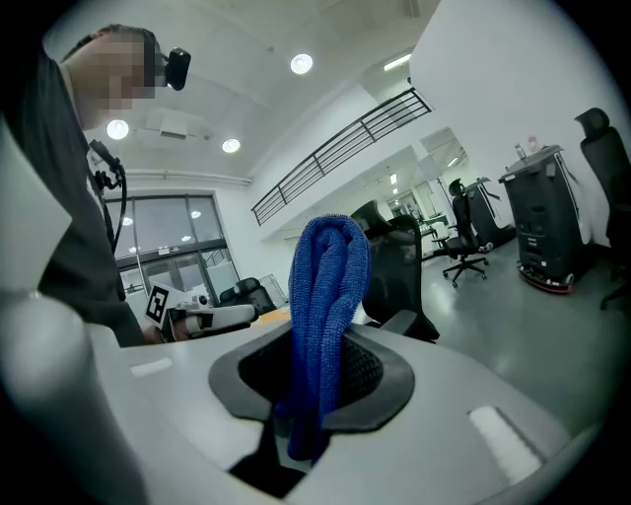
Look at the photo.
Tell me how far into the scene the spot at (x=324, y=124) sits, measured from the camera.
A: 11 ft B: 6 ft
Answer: A
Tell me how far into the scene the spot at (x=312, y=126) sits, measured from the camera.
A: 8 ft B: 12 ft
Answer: B
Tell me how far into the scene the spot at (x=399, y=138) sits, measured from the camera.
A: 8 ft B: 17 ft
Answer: A
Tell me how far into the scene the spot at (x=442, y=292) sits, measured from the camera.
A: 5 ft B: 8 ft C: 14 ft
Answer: A
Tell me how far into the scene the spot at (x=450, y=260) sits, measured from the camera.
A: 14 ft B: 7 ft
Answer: B
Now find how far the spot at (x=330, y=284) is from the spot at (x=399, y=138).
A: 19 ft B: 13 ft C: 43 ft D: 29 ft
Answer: B
